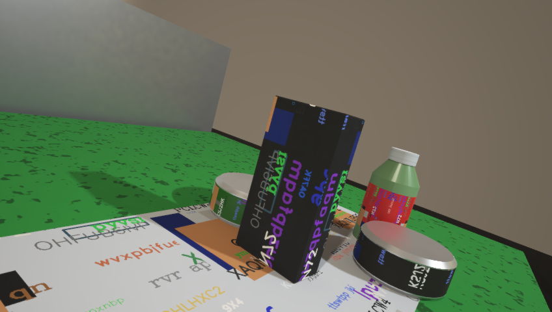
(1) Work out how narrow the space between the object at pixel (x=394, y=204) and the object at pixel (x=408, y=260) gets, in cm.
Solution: 0.4
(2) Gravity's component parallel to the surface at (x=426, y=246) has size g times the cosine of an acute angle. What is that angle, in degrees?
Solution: 90
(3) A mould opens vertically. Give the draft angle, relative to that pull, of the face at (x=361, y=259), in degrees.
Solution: 0
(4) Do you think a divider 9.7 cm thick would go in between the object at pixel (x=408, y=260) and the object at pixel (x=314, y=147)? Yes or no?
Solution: no
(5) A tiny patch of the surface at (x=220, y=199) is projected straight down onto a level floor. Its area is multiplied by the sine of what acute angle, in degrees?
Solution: 0
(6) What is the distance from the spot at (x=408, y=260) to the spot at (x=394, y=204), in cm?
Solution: 9.1
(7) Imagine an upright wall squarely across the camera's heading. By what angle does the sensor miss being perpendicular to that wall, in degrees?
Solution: 81
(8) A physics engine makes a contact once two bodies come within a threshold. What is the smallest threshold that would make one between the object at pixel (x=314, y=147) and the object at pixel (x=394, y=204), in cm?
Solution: 11.5
